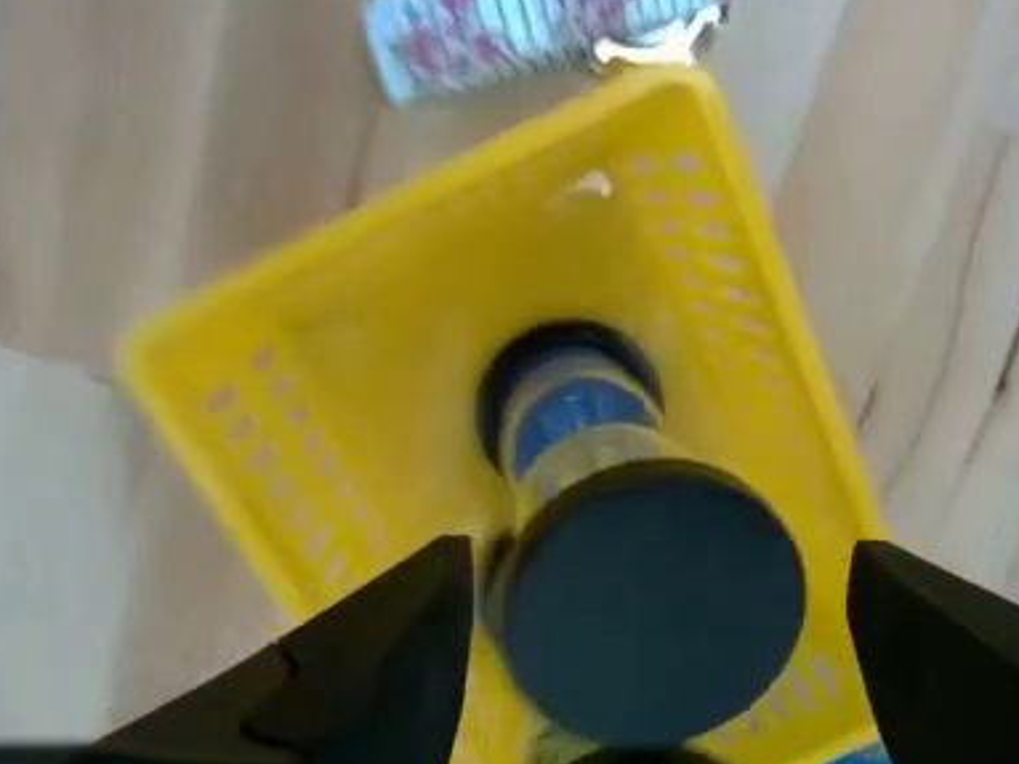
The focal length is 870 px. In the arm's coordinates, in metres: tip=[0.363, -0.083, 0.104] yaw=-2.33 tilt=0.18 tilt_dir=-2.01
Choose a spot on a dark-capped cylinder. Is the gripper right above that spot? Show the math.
Dark-capped cylinder: at (647, 584)
Where the gripper would land: (643, 536)
Offset right in the image ≈ 0.001 m
Offset up in the image ≈ -0.007 m
Image right, in the arm's axes = (cos(yaw), sin(yaw)) = (cos(-2.33), sin(-2.33)) = (-0.688, -0.725)
Image up, in the arm's axes = (-sin(yaw), cos(yaw)) = (0.725, -0.688)
Move = offset right × image right + offset up × image up = 0.001 × (-0.688, -0.725) + (-0.007) × (0.725, -0.688) = (-0.006, 0.004) m
New position = tip + move = (0.363, -0.083) + (-0.006, 0.004) = (0.357, -0.079) m
Length of the move = √((-0.006)² + 0.004²) = 0.007 m
Lined up (within 0.02 m)? 0.007 < 0.02, so yes
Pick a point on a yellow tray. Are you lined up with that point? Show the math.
Yellow tray: at (262, 424)
Where the gripper would land: (643, 536)
Offset right in the image ≈ -0.064 m
Offset up in the image ≈ -0.001 m
Image right, in the arm's axes = (cos(yaw), sin(yaw)) = (cos(-2.33), sin(-2.33)) = (-0.688, -0.725)
Image up, in the arm's axes = (-sin(yaw), cos(yaw)) = (0.725, -0.688)
Move = offset right × image right + offset up × image up = -0.064 × (-0.688, -0.725) + (-0.001) × (0.725, -0.688) = (0.043, 0.047) m
New position = tip + move = (0.363, -0.083) + (0.043, 0.047) = (0.406, -0.036) m
Length of the move = √(0.043² + 0.047²) = 0.064 m
Lined up (within 0.02 m)? 0.064 ≥ 0.02, so no
